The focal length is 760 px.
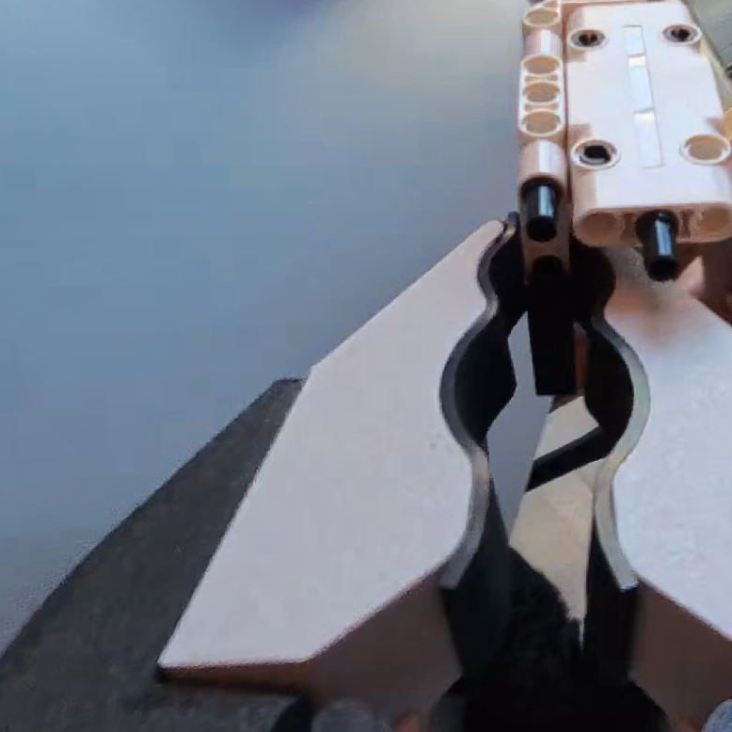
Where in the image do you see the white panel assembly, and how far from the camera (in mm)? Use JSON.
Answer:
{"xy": [621, 121], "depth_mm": 106}

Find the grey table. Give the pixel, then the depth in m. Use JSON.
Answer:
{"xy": [161, 151], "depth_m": 0.237}

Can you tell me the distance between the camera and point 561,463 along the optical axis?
1.106ft

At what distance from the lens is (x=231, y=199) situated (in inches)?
9.74

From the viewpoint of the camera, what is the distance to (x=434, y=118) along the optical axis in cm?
37.3

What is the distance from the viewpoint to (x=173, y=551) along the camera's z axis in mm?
82

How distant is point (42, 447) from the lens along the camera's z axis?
6.95 inches

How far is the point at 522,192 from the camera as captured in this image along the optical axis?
0.109m
